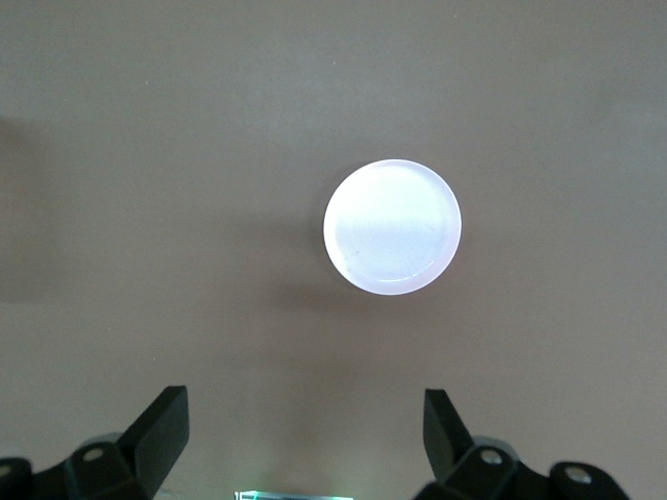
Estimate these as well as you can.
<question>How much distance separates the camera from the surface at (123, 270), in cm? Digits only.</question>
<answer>57.0</answer>
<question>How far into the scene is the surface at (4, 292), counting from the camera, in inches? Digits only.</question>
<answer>22.7</answer>
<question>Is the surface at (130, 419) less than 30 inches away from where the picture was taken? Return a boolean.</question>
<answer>true</answer>
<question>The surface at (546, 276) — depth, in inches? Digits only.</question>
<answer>22.7</answer>
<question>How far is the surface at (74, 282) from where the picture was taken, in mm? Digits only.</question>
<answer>574</answer>
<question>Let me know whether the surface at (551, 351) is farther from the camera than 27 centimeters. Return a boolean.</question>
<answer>true</answer>
